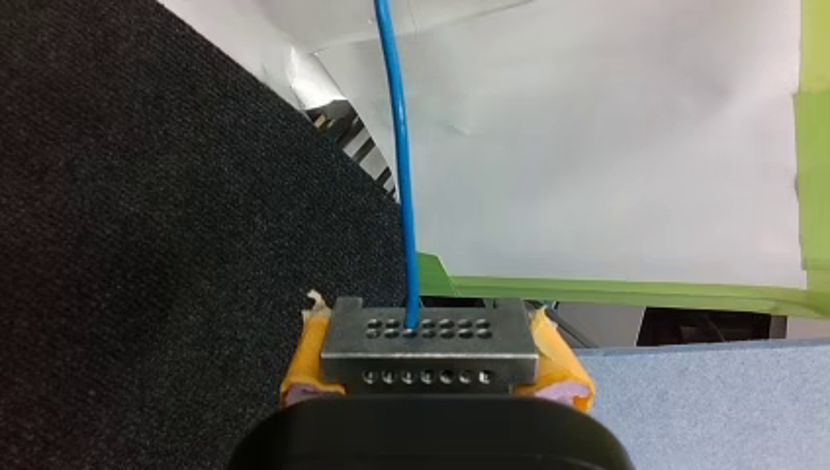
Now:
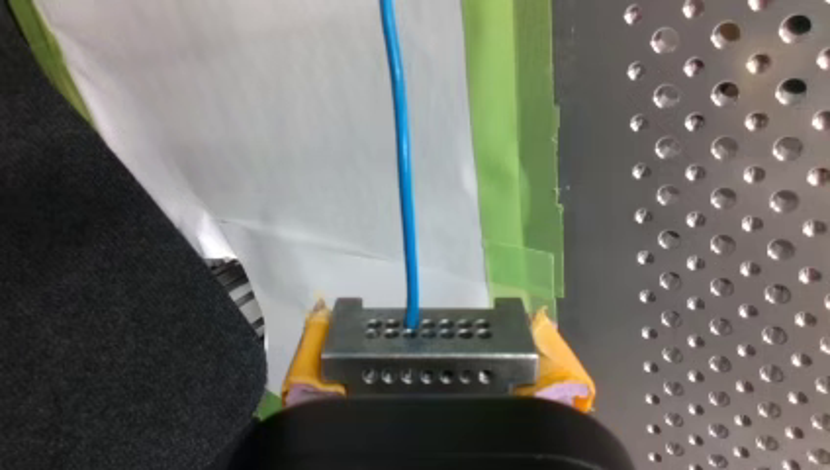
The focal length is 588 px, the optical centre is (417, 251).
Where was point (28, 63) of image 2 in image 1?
out of view
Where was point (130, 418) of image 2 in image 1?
[288, 307]
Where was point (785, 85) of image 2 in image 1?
out of view
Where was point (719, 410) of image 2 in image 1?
out of view
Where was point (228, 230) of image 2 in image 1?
[328, 59]
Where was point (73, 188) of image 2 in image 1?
[129, 56]
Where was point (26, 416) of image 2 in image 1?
[177, 328]
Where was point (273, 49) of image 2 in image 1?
out of view
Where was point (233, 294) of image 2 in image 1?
[349, 150]
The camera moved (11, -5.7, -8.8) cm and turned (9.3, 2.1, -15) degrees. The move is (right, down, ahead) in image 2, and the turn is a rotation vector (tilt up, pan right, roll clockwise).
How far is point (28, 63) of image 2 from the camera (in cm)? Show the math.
Same point in image 1: out of view, so can't triangulate
Depth ≈ 48.2 cm
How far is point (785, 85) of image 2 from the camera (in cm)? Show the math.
Same point in image 1: out of view, so can't triangulate
Depth ≈ 19.6 cm
